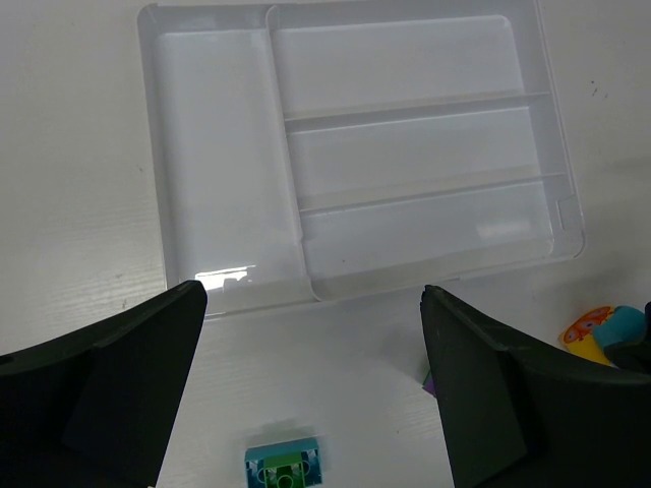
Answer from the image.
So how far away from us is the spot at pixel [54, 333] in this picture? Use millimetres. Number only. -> 335
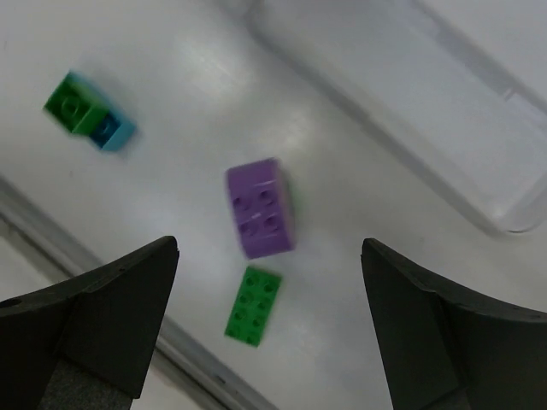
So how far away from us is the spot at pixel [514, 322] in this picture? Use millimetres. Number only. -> 56
